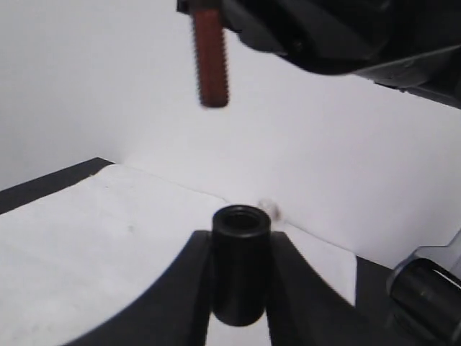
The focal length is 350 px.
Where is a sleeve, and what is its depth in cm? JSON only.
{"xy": [242, 277], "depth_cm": 10.2}
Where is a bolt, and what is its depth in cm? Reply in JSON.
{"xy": [209, 60], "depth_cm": 9.8}
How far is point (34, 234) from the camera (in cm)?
58.0
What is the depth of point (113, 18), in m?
0.741
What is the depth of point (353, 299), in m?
0.612
